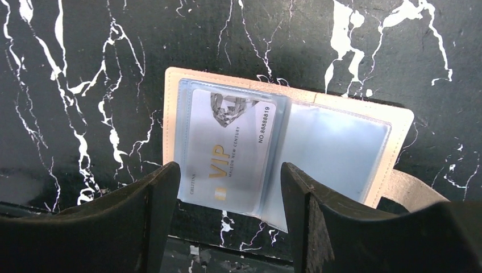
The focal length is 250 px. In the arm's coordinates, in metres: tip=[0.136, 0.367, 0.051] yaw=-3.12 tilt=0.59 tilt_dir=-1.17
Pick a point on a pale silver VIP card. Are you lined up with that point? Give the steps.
Pale silver VIP card: at (231, 119)
Going straight down, the gripper lands at: (238, 153)
Gap right in the picture ≈ -0.005 m
Gap up in the picture ≈ 0.023 m
Picture right, in the arm's axes = (cos(yaw), sin(yaw)) = (cos(-3.12), sin(-3.12)) = (-1.000, -0.022)
Picture up, in the arm's axes = (-sin(yaw), cos(yaw)) = (0.022, -1.000)
Move = gap right · picture right + gap up · picture up = -0.005 · (-1.000, -0.022) + 0.023 · (0.022, -1.000) = (0.006, -0.023) m
New position = tip + move = (0.136, 0.367) + (0.006, -0.023) = (0.142, 0.344) m
Distance to move = √(0.006² + (-0.023)²) = 0.024 m
Lined up (within 0.02 m)? 0.024 ≥ 0.02, so no
